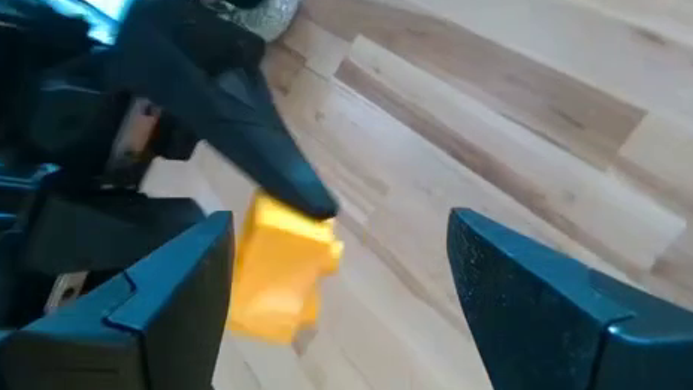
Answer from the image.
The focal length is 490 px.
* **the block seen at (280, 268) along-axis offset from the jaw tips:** 0.6 in
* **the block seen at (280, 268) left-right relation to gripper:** left
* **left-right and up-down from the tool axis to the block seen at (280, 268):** 0.6 in left; 0.8 in down
